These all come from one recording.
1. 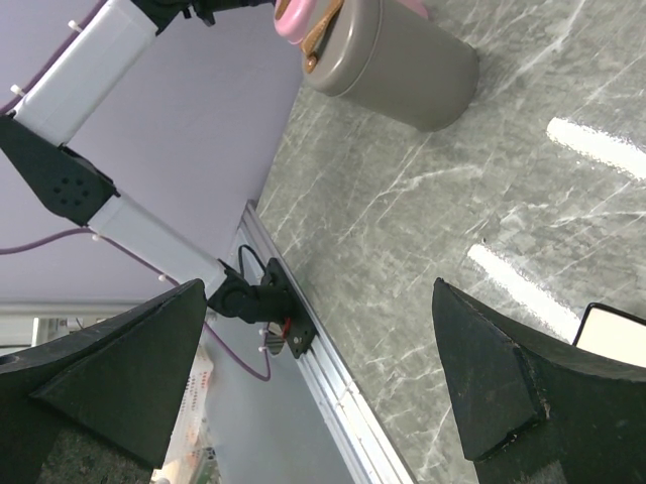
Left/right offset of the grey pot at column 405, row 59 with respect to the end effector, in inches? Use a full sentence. The lateral offset of the grey pot at column 405, row 59 from the gripper fingertips is 2.8 in right.
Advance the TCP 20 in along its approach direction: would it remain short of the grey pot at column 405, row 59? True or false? False.
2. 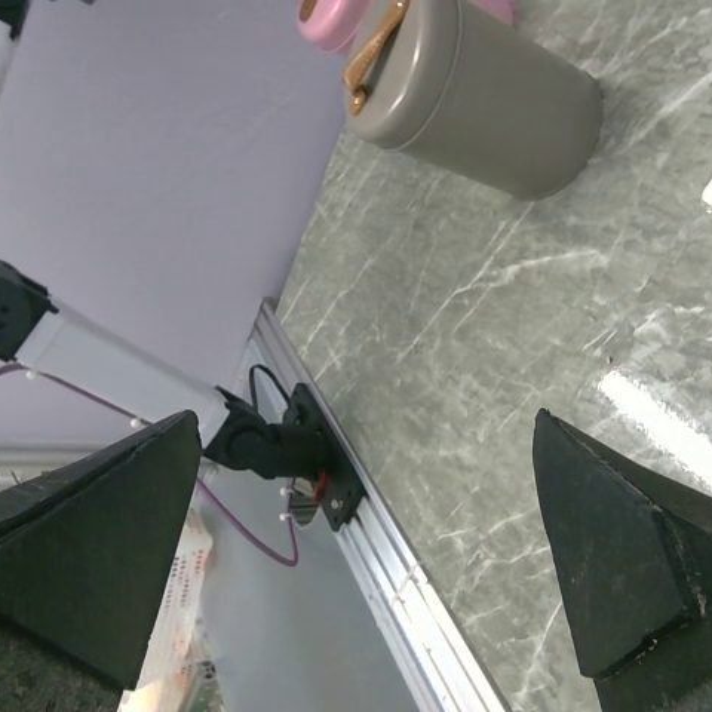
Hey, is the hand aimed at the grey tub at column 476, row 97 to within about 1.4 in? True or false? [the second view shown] False.
